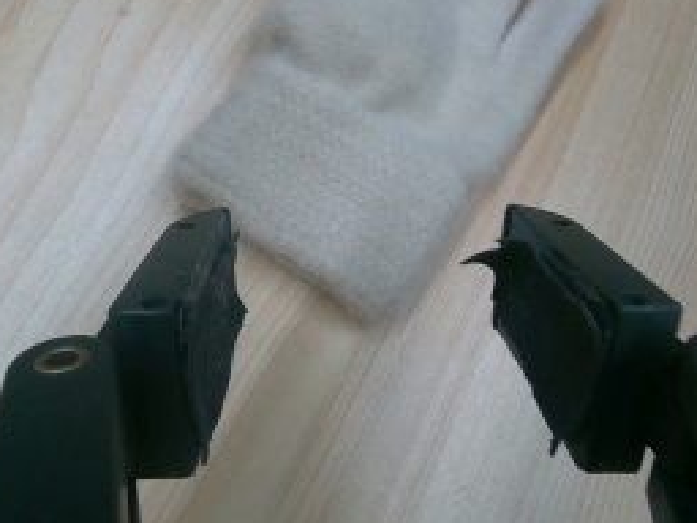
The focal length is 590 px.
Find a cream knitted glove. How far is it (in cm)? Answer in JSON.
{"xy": [371, 121], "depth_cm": 17.3}
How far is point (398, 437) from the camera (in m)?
0.162
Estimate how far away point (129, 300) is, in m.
0.079
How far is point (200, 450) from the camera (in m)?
0.084
